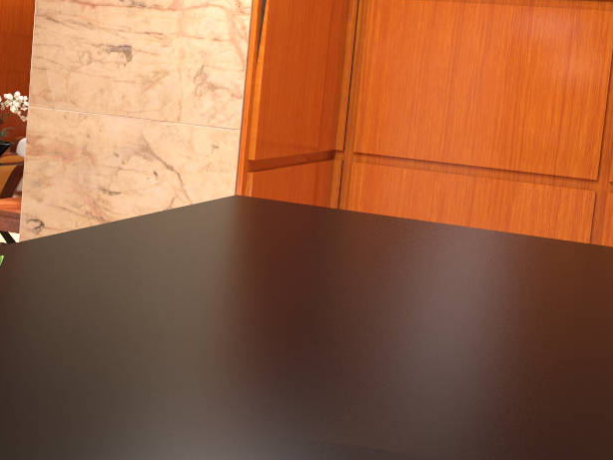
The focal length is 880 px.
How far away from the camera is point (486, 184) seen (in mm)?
4121

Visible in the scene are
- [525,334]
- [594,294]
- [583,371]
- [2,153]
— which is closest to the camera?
[583,371]

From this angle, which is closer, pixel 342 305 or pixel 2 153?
pixel 342 305

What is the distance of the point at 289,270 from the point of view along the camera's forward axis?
113 centimetres

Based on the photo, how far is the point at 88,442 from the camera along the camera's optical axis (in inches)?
22.2

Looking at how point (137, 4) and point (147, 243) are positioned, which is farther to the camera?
point (137, 4)

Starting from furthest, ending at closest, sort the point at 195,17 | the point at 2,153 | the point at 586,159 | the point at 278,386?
1. the point at 2,153
2. the point at 586,159
3. the point at 195,17
4. the point at 278,386

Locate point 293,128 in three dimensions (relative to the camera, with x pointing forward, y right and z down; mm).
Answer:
(3688, -57, -427)

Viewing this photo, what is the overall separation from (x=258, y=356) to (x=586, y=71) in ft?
11.5

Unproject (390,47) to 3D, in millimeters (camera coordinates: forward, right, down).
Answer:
(4180, 404, -873)

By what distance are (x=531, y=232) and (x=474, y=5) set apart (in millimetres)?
1081

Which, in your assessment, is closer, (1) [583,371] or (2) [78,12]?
(1) [583,371]

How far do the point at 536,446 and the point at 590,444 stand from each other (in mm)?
44

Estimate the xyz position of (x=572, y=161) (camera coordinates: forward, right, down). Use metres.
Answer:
(3.99, 1.20, -0.31)

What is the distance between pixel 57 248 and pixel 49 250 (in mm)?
18

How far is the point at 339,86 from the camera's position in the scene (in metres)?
4.25

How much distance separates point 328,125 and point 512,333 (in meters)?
3.30

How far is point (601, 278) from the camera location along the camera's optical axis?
4.21 feet

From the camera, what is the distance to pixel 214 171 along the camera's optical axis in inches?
131

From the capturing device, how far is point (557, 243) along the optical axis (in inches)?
62.0

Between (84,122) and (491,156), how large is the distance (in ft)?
6.06

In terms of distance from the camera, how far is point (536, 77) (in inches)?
157

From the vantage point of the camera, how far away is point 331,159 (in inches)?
172
